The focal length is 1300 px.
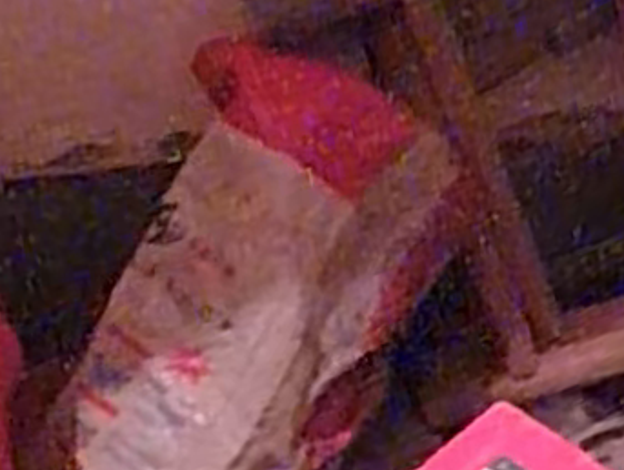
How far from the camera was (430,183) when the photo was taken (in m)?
0.680

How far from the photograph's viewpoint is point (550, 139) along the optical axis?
742 mm

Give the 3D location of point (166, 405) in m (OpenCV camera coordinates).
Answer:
(-0.077, 0.090, 0.683)

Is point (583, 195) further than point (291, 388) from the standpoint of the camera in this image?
Yes

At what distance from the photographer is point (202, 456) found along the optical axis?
67.4 centimetres

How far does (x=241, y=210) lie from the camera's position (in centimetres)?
68.6

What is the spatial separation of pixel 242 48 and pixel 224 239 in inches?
4.29

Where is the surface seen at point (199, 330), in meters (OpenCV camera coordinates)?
(-0.059, 0.050, 0.683)

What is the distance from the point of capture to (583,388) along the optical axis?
78.6 centimetres

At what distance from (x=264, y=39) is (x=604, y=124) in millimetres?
200

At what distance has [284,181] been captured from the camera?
2.258 ft

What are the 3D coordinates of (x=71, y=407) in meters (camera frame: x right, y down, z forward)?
(-0.129, 0.093, 0.698)

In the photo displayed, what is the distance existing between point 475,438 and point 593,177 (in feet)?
1.208

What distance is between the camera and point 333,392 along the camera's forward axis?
68.4 centimetres

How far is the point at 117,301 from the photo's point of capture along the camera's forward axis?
2.267 ft

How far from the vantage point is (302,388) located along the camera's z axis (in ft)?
2.220

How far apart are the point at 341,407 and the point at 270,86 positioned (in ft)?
0.584

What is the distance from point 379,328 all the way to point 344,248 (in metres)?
0.047

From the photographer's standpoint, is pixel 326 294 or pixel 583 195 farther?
pixel 583 195

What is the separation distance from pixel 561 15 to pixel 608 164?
0.320 ft

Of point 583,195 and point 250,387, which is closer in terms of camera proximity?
point 250,387
